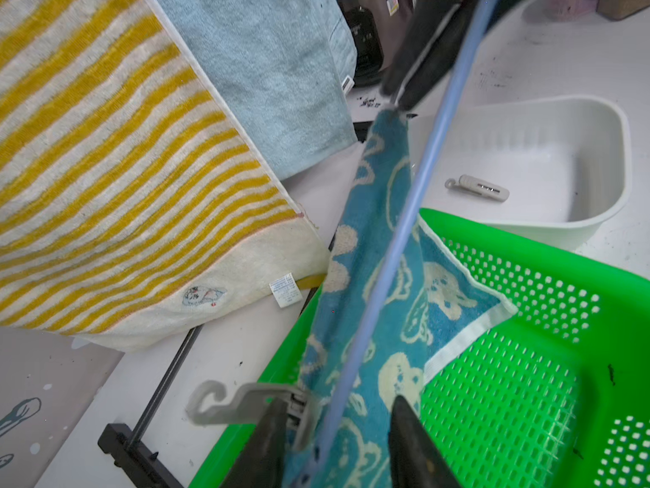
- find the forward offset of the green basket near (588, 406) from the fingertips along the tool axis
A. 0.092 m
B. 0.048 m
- A.
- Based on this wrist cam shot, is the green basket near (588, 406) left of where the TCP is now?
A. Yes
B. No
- B.
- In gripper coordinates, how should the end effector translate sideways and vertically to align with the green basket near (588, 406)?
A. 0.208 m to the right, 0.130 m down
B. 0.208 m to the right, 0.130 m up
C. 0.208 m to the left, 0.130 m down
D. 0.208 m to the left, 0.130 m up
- A.
